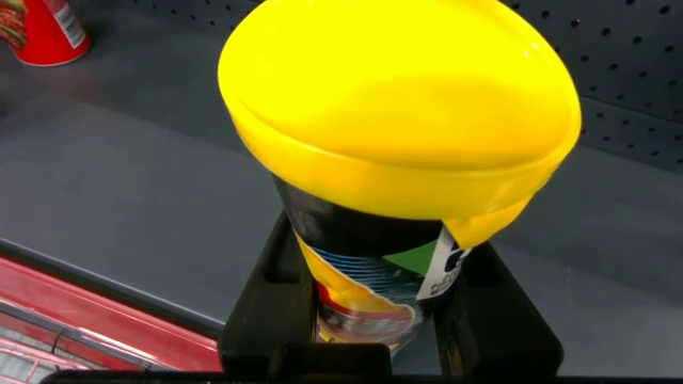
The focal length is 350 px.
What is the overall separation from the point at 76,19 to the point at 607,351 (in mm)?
533

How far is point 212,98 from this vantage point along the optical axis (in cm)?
34.5

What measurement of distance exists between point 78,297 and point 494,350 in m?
0.263

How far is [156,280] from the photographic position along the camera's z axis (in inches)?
9.24

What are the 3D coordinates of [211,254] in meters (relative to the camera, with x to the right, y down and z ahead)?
(-0.094, 0.042, 0.251)

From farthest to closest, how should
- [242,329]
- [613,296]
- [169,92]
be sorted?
[169,92] > [613,296] > [242,329]

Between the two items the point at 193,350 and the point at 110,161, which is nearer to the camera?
the point at 193,350

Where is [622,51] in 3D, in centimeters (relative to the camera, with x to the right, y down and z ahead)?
(23.5, -12.1, 29.7)

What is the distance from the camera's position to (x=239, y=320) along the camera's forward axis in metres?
0.072

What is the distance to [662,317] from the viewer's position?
0.270m

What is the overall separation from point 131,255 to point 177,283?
41mm

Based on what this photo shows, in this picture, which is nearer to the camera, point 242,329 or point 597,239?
point 242,329

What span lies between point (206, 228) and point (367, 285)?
8.65 inches

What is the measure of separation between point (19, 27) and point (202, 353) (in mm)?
326

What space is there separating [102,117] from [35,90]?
0.075 metres

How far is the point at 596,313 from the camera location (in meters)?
0.265

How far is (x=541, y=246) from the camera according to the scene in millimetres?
293

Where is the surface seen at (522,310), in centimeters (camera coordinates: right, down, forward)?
(3.8, 2.4, 7.4)

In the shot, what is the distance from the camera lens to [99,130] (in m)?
0.305

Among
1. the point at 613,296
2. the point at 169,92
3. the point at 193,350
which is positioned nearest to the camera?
the point at 193,350

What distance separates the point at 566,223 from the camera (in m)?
0.310

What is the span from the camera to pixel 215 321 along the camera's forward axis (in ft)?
0.736
